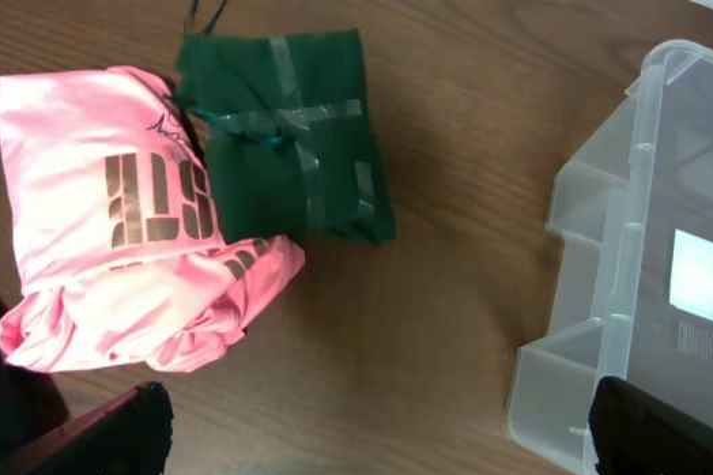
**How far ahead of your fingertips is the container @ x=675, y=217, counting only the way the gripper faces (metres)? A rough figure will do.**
0.29 metres

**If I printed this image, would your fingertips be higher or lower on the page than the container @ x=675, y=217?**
lower

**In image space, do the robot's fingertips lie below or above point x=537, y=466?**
above

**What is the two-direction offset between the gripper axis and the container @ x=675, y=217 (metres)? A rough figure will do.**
right: 0.27 metres and down: 0.08 metres

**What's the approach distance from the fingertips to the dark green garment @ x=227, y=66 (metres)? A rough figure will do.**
0.26 metres

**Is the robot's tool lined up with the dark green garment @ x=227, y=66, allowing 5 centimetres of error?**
no

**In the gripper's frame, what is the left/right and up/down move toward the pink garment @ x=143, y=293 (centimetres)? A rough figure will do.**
left: 14 centimetres and down: 7 centimetres

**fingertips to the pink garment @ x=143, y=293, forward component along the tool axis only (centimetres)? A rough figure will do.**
16 centimetres

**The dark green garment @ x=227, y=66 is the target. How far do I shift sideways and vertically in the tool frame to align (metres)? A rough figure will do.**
left: 0.10 metres and up: 0.05 metres

